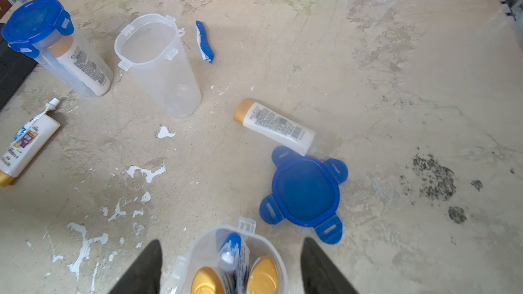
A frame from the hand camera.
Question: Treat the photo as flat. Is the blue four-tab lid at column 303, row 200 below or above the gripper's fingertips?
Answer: above

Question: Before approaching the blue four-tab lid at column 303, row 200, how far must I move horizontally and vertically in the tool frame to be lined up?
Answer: right: 9.5 centimeters, down: 13.4 centimeters

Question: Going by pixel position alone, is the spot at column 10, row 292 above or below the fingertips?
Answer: below

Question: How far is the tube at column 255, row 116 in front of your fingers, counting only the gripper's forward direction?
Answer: 24.9 centimeters

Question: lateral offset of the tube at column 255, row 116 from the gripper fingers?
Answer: right: 3.6 centimeters

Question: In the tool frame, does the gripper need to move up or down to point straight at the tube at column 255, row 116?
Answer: down

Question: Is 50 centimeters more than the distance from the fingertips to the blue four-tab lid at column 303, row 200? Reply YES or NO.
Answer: YES

